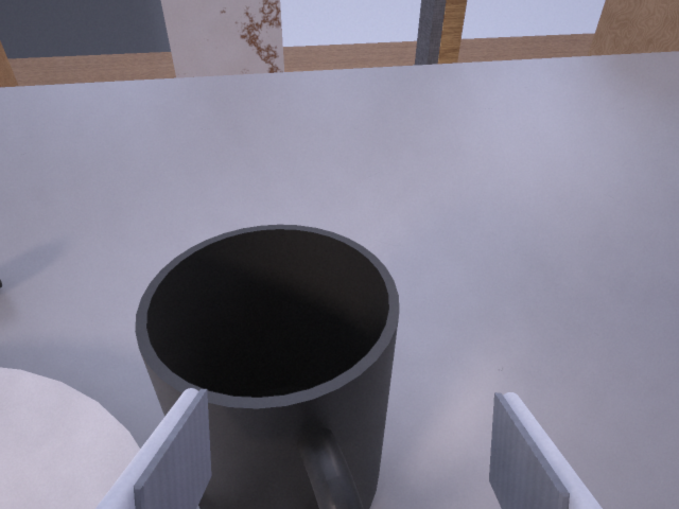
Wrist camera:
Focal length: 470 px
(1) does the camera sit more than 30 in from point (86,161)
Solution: No
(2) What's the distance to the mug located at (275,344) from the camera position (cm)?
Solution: That's 20.4 cm.
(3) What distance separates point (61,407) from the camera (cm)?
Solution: Maybe 19.7 cm.
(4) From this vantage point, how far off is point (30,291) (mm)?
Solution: That's 280 mm.
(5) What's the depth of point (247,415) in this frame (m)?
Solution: 0.111 m or so.
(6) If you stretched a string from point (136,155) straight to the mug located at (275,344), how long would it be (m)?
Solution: Looks like 0.299 m.
